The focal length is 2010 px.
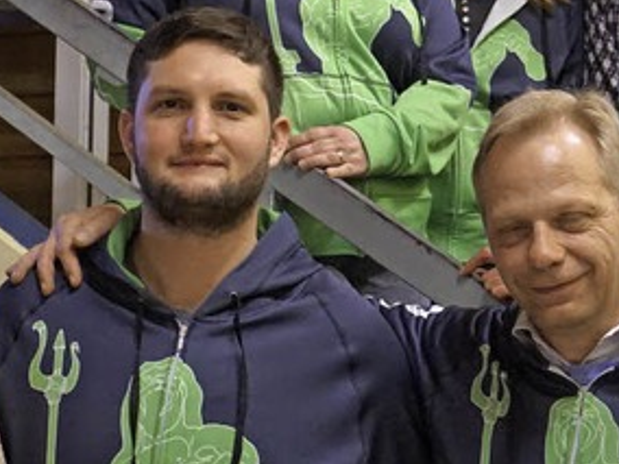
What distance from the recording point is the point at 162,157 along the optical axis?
8.61 ft

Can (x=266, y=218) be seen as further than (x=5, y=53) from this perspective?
No

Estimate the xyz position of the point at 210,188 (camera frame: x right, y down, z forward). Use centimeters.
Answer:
(-13, -6, 261)

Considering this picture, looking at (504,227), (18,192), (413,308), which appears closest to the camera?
(504,227)

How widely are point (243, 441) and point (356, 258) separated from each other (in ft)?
2.30

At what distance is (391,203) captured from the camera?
10.8 ft

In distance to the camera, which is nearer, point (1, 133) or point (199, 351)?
point (199, 351)

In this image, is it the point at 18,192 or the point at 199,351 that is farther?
the point at 18,192

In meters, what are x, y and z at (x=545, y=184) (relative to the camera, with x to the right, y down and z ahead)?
(0.29, -0.06, 2.47)

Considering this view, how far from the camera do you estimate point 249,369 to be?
2638 mm

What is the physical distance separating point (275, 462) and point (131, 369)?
23 centimetres

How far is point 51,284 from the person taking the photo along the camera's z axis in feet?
8.93

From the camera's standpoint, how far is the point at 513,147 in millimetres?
2511

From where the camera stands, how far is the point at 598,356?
8.25 feet

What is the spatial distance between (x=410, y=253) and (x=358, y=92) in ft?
1.39

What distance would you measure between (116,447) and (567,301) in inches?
24.3

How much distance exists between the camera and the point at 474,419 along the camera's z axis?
2.58 meters

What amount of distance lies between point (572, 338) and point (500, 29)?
113cm

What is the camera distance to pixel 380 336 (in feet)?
8.84

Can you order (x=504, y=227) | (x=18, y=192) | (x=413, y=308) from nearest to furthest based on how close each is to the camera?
(x=504, y=227) < (x=413, y=308) < (x=18, y=192)

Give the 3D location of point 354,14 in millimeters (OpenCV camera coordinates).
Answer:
(72, -354, 3260)

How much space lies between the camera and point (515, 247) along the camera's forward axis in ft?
8.15

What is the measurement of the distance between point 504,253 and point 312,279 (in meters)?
0.34
